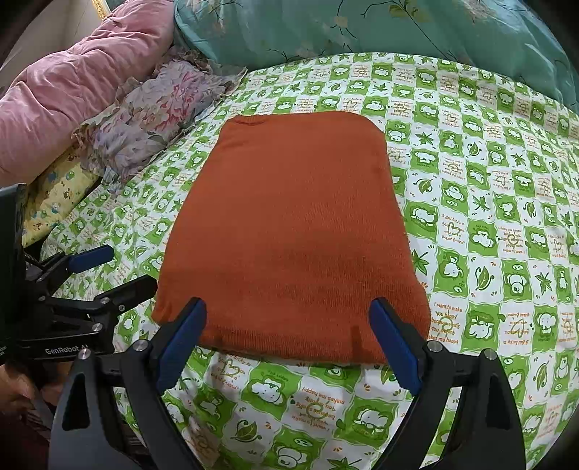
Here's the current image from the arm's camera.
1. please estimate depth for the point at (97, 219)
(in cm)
37 cm.
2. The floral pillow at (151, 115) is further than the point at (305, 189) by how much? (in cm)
19 cm.
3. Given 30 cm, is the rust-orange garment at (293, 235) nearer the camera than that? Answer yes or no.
Yes.
